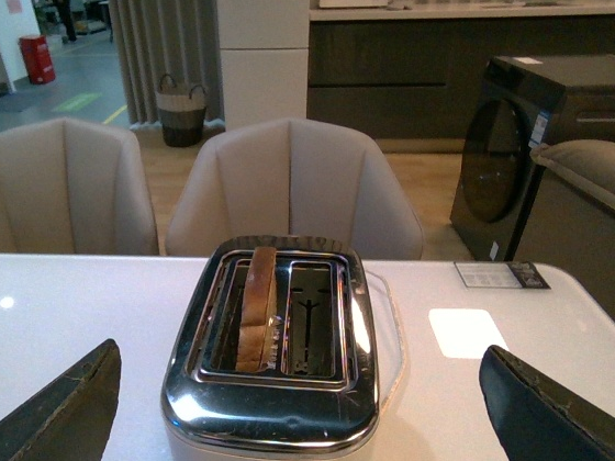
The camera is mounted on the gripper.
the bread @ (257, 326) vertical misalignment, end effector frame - down: 5.2 inches
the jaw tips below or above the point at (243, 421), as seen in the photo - above
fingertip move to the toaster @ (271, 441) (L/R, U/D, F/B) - left: 0.1 inches, then down: 6.3 inches, then forward: 3.9 inches
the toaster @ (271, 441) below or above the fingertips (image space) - below
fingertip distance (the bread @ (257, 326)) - 8.7 inches
